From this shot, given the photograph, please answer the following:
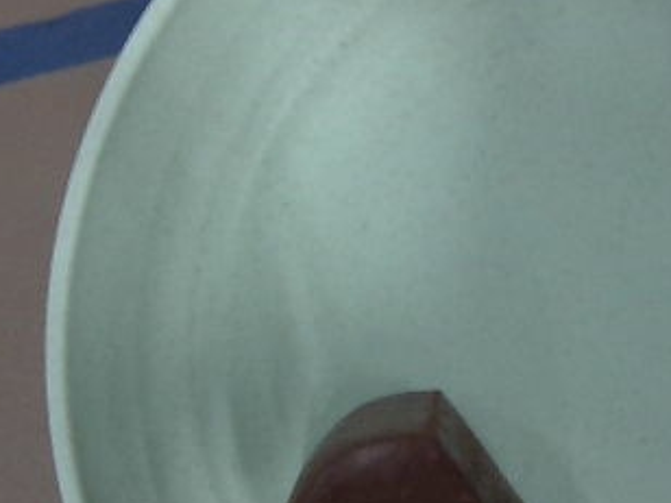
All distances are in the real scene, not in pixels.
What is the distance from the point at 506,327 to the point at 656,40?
2.18 inches

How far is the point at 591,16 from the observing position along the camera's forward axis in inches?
6.57

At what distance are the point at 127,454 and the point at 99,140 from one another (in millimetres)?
52

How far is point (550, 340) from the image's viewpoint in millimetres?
173

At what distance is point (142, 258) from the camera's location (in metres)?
0.170

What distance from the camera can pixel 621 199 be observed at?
0.169 meters

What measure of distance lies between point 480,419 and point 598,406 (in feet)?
0.067

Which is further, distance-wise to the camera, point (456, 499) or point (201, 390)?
point (201, 390)

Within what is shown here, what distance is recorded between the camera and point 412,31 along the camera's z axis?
0.170 m

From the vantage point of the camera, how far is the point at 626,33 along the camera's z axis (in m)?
0.166

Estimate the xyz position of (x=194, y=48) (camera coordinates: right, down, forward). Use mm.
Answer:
(-22, -32, 161)

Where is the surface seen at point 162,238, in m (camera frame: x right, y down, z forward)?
(-0.028, -0.002, 0.171)

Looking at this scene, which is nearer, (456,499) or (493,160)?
(456,499)

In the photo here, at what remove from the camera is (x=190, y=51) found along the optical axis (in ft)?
0.529

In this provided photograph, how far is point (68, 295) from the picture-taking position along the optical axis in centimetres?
16.2

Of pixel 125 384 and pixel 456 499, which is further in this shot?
pixel 125 384

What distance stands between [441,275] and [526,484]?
0.130 ft

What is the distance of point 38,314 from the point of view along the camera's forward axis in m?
0.191

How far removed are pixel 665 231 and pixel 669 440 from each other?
0.119 ft

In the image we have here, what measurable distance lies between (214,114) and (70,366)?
4.6 centimetres

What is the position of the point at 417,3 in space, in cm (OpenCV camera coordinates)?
(1.4, -4.2, 16.8)
